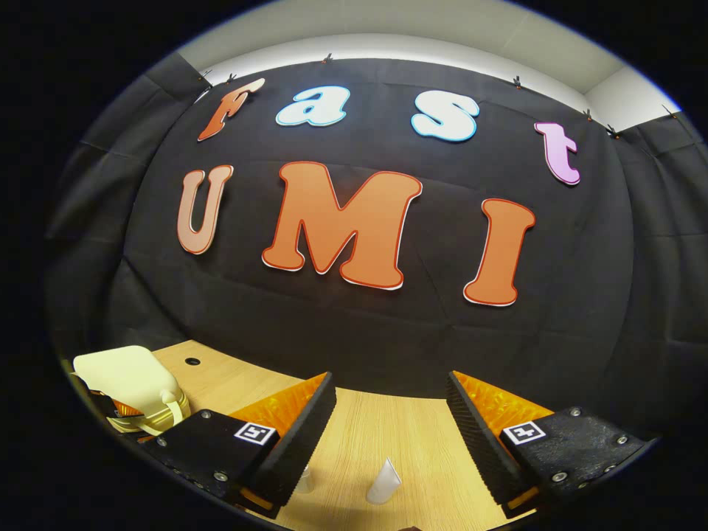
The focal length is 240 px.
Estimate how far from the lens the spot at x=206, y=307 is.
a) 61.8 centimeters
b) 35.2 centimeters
a
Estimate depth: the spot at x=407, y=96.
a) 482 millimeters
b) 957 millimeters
a
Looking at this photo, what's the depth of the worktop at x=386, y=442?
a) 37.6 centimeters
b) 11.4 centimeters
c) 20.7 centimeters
a
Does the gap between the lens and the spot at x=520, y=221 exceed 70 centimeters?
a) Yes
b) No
b
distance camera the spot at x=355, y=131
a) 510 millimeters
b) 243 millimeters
a
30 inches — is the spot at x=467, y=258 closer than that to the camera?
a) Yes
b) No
a
